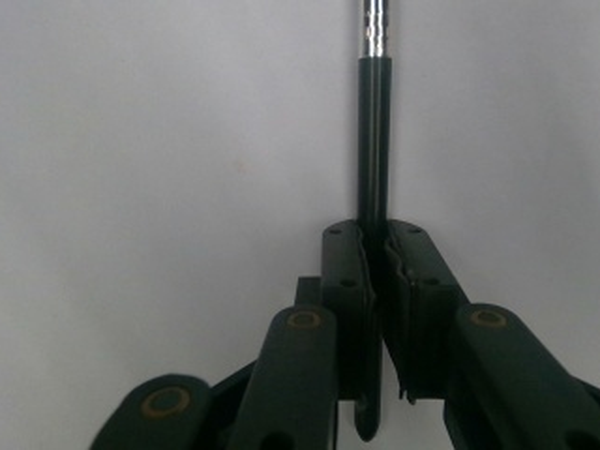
What depth does the camera see the spot at (x=36, y=164) at?
1: 7 inches
2: 2 inches
3: 1 inch
4: 4 inches
4
The spot at (x=237, y=92) — depth?
1: 2 inches
2: 4 inches
2
How far away from the viewer does the spot at (x=165, y=177) sit?
1: 6 inches
2: 10 inches
3: 15 inches
4: 4 inches
4
How far into the scene is the spot at (x=171, y=272), counting from the camera?
1: 1 inch
2: 2 inches
3: 4 inches
4: 9 inches
3
I need to know if the spot at (x=304, y=398) is closer than 1.5 inches to the camera.
1: Yes
2: No
2
